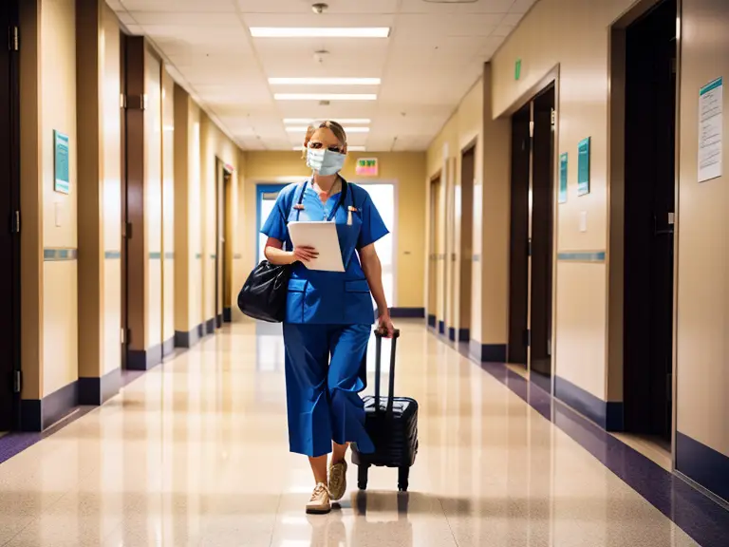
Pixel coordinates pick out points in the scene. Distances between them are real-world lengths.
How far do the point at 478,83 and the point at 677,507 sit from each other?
6222 mm

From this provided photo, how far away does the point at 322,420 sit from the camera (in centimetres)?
297

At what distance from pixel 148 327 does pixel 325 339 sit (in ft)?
15.2

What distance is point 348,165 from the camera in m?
14.9

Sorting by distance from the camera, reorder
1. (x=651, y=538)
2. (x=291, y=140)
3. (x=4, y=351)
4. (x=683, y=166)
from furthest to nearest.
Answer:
(x=291, y=140)
(x=4, y=351)
(x=683, y=166)
(x=651, y=538)

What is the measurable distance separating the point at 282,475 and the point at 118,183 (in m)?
3.30

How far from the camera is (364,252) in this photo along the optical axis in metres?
3.10

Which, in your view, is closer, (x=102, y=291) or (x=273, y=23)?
(x=102, y=291)

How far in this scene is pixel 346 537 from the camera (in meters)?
2.75

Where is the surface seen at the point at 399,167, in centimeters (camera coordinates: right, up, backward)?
(63, 193, -1492)

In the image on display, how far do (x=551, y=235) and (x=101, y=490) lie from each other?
15.3 feet

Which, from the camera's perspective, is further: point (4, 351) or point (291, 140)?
point (291, 140)

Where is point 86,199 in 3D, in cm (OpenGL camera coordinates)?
(-182, 48, -538)

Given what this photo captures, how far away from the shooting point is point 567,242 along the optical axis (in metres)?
5.40

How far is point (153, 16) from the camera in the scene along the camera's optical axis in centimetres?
642

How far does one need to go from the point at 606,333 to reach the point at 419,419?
1202 mm

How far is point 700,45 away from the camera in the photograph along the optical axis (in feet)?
10.9

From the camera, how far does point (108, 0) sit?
5973 millimetres

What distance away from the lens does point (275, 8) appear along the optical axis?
243 inches

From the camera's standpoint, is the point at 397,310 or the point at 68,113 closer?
the point at 68,113

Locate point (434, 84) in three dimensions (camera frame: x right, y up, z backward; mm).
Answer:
(765, 2066, -8977)

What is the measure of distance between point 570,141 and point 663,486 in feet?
8.69

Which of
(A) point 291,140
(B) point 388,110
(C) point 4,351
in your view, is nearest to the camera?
(C) point 4,351
